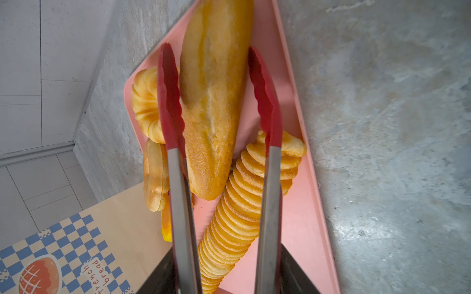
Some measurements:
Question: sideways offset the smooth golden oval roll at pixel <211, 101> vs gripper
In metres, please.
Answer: Left 0.015 metres.

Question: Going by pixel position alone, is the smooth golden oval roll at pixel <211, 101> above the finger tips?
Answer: Yes.

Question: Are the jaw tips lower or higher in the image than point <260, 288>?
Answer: Higher.

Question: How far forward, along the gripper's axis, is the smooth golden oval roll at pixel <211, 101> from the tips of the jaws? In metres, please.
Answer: Around 0.075 metres.

